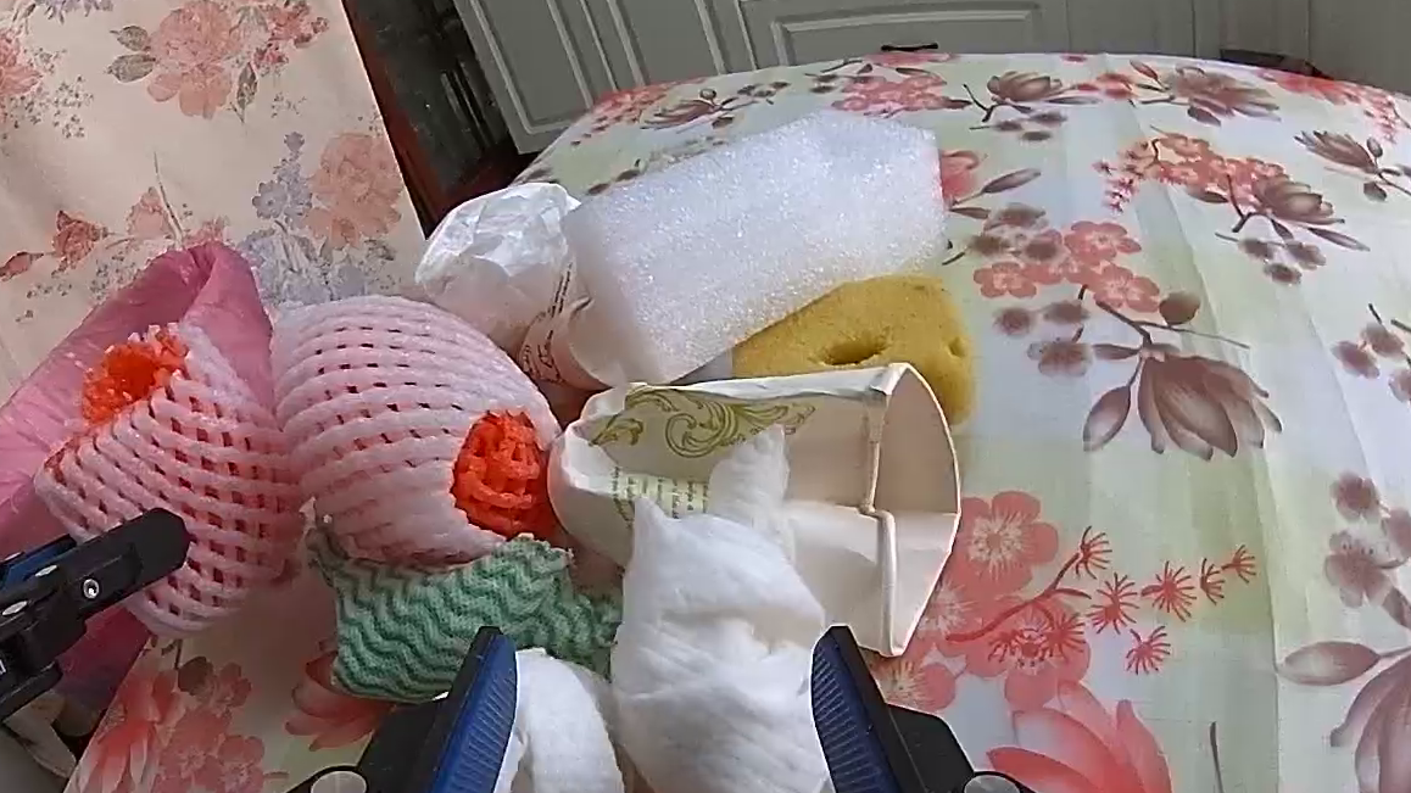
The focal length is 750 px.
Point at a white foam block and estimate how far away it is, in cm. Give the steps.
Position in the image: (691, 256)
Edge pixels: (716, 149), (784, 315)
Apparent size = √((784 − 716)² + (315 − 149)²) = 179 px
Physical size ≈ 5.0 cm
Distance = focal length × physical size ÷ apparent size = 750 × 5.0 ÷ 179 = 20.9 cm
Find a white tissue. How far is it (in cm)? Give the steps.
Position in the image: (718, 619)
Edge pixels: (622, 622), (826, 622)
Apparent size = 826 − 622 = 204 px
Physical size ≈ 4.2 cm
Distance = focal length × physical size ÷ apparent size = 750 × 4.2 ÷ 204 = 15.4 cm
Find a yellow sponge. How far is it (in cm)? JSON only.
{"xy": [874, 322], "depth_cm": 20.2}
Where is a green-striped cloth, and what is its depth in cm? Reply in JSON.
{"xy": [407, 625], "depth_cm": 18.2}
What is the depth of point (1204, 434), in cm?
17.5
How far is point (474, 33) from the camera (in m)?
1.73
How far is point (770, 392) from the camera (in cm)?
16.8
